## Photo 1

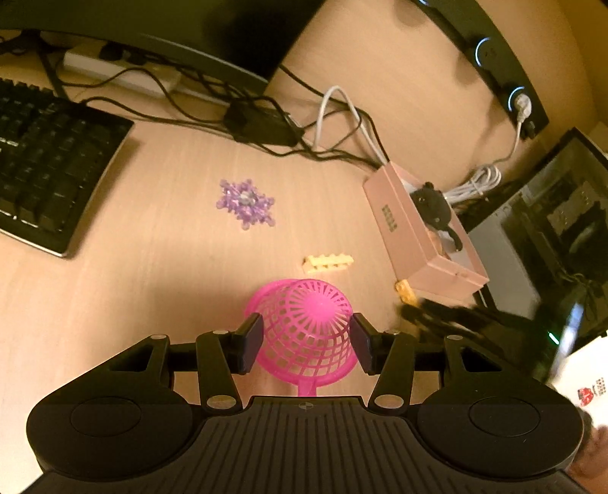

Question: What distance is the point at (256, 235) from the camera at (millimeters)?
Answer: Around 270 mm

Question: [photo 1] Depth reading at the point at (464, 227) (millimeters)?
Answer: Around 568 mm

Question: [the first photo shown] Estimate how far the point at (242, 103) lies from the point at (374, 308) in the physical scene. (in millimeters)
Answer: Around 315 mm

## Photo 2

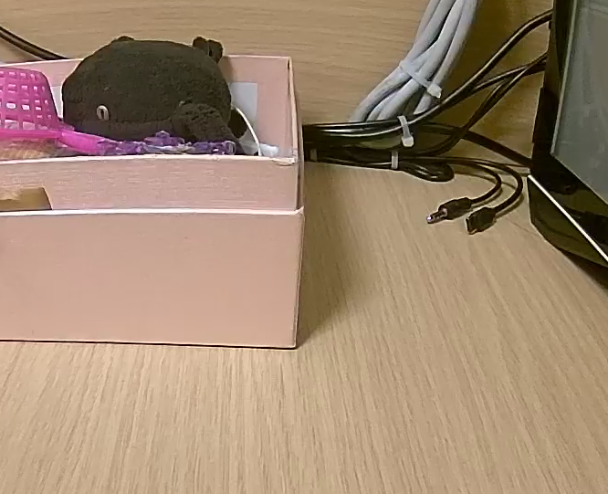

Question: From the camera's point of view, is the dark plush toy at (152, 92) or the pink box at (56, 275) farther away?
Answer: The dark plush toy

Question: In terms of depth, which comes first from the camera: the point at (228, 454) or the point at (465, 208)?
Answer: The point at (228, 454)

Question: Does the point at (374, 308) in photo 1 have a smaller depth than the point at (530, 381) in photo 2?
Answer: No

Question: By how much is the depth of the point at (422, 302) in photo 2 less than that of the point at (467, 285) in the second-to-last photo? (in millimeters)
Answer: 148 mm

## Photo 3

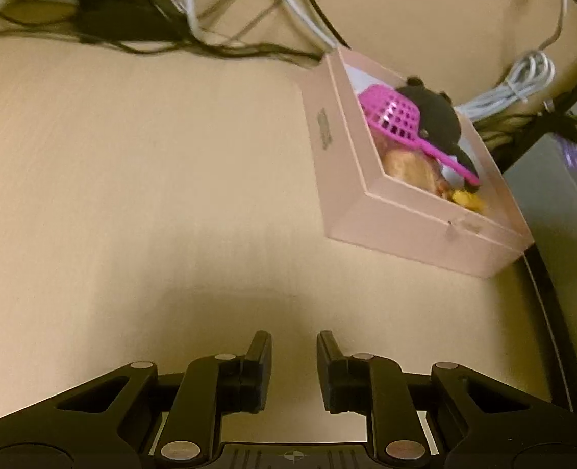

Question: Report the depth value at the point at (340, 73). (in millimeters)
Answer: Around 326 mm

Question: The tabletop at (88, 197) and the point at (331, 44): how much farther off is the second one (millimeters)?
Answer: Around 186 mm

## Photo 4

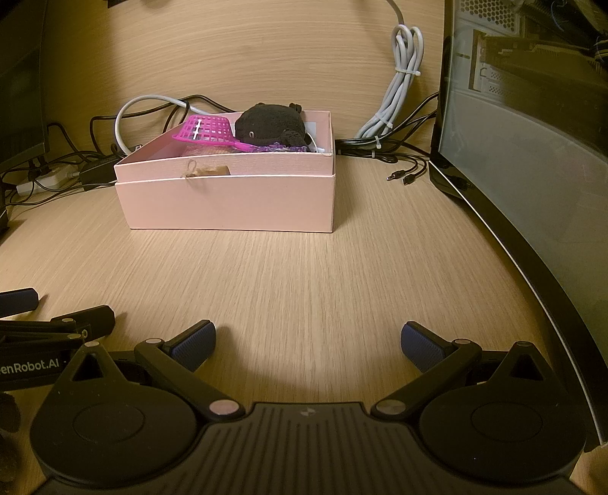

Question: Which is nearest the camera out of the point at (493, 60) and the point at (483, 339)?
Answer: The point at (483, 339)

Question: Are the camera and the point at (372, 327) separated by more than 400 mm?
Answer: No

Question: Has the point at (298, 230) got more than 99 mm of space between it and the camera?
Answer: Yes

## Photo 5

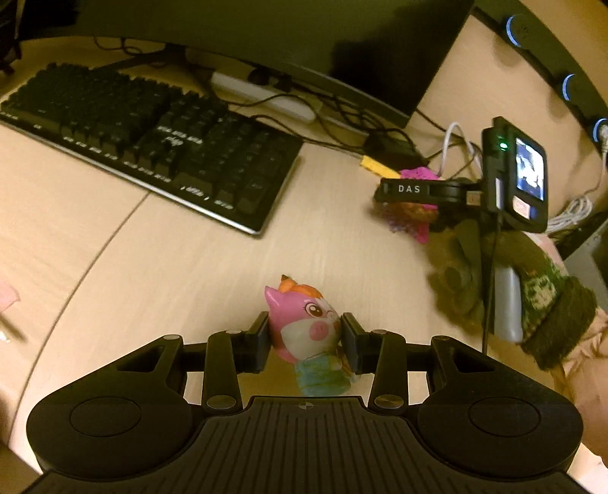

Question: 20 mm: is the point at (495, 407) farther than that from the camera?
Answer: Yes

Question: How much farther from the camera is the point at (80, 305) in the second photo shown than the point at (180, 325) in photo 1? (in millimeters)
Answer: 44 mm

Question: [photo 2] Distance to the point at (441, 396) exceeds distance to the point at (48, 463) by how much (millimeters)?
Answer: Around 38 mm

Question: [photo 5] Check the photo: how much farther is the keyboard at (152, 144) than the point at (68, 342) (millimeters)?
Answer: Around 89 mm

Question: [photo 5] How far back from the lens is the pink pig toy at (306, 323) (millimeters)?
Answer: Around 125 mm

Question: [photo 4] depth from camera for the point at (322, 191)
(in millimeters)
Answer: Around 208 mm

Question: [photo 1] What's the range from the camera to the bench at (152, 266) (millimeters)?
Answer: Around 189 mm

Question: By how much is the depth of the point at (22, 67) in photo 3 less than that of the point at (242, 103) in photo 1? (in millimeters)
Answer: 111 mm

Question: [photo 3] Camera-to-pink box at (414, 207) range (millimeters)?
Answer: Around 258 mm

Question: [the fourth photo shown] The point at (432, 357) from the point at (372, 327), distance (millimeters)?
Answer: Around 63 mm

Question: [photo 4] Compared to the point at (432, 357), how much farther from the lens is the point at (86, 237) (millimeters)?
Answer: Around 140 mm

